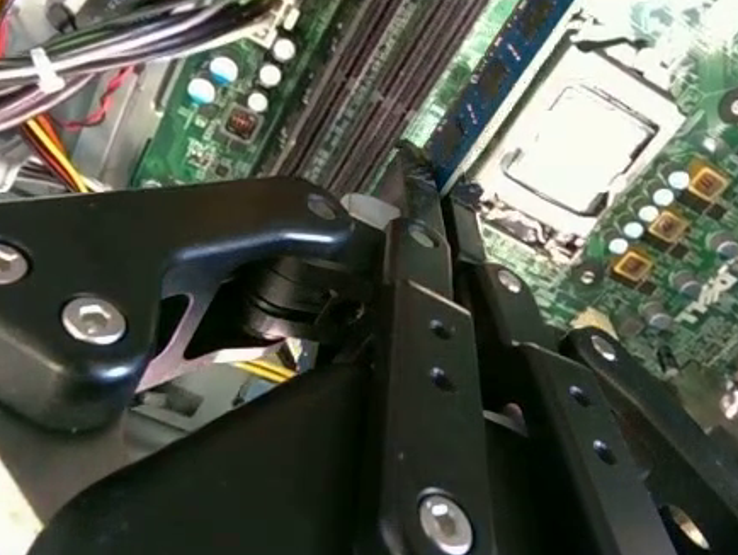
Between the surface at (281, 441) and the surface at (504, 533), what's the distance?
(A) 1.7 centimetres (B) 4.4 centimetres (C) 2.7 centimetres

(C)

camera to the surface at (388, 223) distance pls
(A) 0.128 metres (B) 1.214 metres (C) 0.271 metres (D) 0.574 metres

(A)

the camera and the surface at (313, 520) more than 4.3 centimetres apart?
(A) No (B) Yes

(B)

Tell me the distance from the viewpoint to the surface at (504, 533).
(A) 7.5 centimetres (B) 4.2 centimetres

(A)

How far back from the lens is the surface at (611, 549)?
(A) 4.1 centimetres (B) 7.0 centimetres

(B)

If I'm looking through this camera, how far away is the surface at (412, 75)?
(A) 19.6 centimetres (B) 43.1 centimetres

(A)

